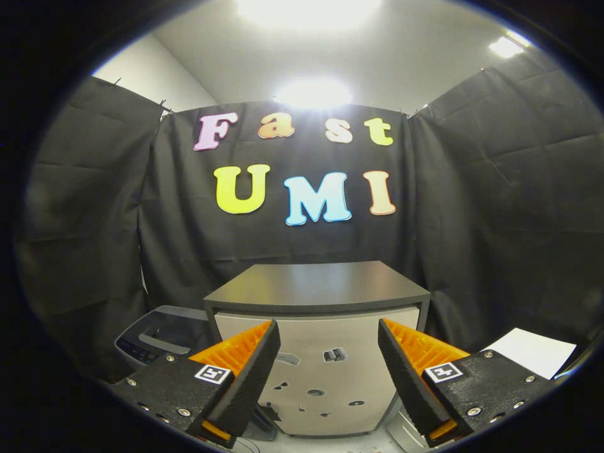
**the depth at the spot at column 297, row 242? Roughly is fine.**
1089 millimeters.

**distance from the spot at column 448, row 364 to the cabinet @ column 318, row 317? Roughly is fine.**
247 millimeters.

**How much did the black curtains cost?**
I can't tell what the curtains cost from a photo.

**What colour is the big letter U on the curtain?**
Yellow-green

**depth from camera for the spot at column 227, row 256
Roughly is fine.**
1045 millimeters.

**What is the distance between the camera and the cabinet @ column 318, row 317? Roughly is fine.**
283 millimeters.

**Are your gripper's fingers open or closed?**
They are open, with a wide gap between them.

